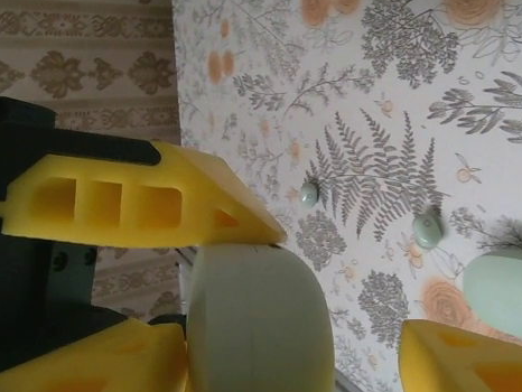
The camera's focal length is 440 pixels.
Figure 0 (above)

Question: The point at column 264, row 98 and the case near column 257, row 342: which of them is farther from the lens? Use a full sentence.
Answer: Checking the point at column 264, row 98 against the case near column 257, row 342, the farther from the camera turns out to be the point at column 264, row 98.

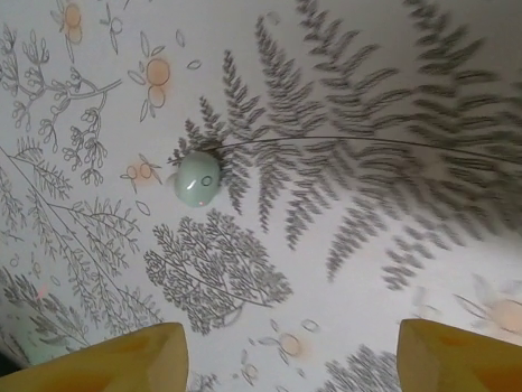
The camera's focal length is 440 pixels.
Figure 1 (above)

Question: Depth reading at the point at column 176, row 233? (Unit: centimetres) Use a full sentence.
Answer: From the viewpoint of this photo, the point at column 176, row 233 is 19.5 cm away.

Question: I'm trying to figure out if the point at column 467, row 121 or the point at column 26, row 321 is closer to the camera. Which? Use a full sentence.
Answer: Of the point at column 467, row 121 and the point at column 26, row 321, nearest the camera position is the point at column 467, row 121.

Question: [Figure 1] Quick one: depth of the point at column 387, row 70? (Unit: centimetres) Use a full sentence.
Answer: The picture puts the point at column 387, row 70 at a depth of 13.1 cm.

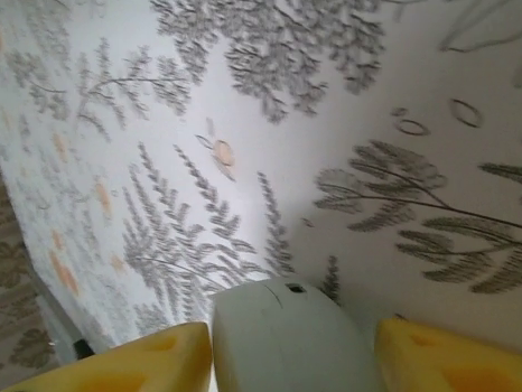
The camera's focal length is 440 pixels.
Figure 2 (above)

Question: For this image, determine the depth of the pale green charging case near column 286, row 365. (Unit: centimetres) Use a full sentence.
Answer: The camera sees the pale green charging case near column 286, row 365 at a depth of 8.1 cm.

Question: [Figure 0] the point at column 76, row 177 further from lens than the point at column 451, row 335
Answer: Yep.

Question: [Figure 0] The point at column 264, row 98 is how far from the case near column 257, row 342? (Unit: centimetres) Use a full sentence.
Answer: The straight-line distance between the case near column 257, row 342 and the point at column 264, row 98 is 38.2 cm.

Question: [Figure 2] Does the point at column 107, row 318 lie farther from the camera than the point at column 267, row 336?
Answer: Yep.

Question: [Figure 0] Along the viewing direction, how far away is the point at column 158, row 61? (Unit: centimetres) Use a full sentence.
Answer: The point at column 158, row 61 sits 71.9 cm from the camera.

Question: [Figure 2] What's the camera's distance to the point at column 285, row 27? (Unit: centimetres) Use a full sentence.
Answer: In camera coordinates, the point at column 285, row 27 has a depth of 8.9 cm.

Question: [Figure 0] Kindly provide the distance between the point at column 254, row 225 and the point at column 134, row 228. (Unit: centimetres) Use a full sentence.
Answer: distance from the point at column 254, row 225 to the point at column 134, row 228 is roughly 2.8 cm

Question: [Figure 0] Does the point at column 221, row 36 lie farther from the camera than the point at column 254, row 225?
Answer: Yep.

